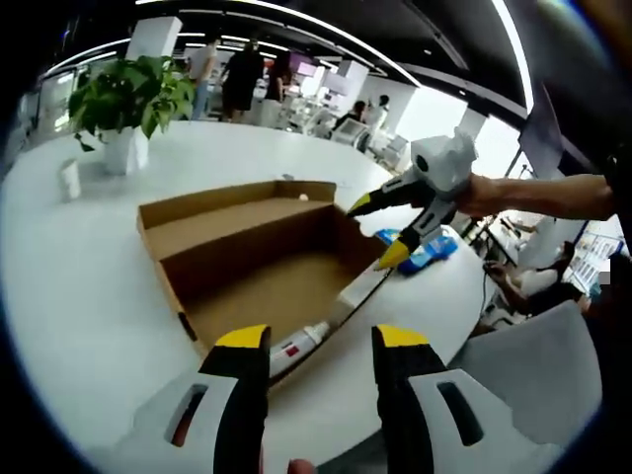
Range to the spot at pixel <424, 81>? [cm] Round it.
409 cm
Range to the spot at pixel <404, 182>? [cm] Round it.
28 cm
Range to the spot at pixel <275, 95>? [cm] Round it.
237 cm
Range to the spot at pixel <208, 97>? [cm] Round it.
194 cm
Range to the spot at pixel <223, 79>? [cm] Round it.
192 cm
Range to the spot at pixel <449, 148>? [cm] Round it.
19 cm
